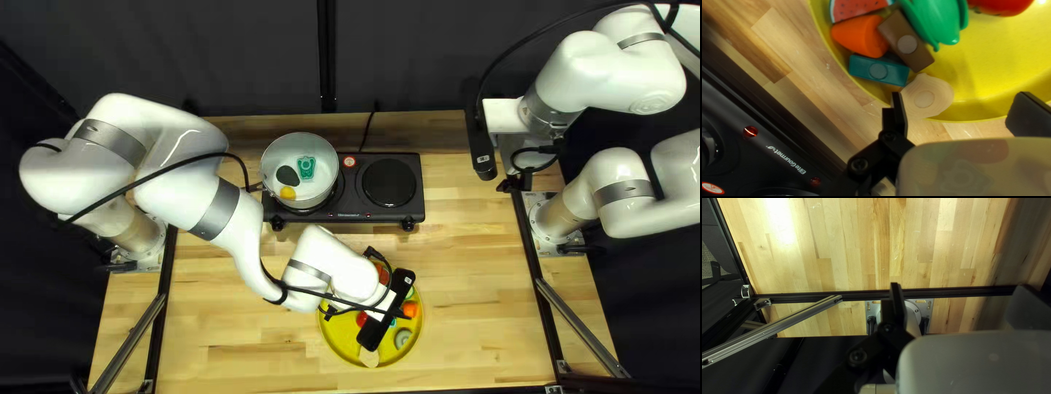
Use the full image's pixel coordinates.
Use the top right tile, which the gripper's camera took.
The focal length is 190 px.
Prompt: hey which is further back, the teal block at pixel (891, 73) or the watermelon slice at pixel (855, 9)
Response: teal block

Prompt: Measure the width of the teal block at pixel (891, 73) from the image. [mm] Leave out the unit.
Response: 21

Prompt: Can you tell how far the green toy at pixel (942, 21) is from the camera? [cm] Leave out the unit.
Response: 13.7

